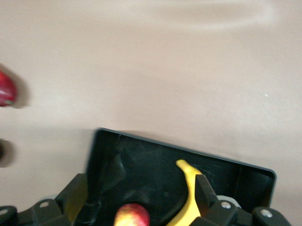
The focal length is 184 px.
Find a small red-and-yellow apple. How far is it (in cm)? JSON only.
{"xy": [132, 216], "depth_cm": 34.5}
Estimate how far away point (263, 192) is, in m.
0.33
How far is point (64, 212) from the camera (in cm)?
11.1
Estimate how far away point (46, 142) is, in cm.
41.2
